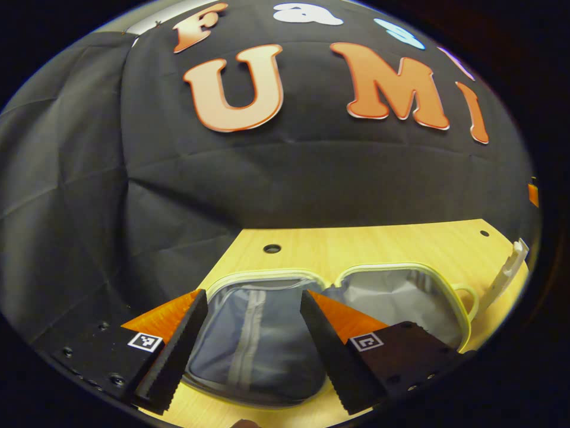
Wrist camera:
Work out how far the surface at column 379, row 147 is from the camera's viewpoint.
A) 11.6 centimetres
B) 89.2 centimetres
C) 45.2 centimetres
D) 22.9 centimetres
C
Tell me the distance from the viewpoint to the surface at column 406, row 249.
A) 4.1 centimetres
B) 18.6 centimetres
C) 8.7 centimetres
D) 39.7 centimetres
D
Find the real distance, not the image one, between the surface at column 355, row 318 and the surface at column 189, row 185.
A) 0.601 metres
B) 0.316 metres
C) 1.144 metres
A
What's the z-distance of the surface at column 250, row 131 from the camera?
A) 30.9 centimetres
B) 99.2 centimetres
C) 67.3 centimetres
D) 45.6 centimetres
D
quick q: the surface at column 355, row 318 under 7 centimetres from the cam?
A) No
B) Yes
A
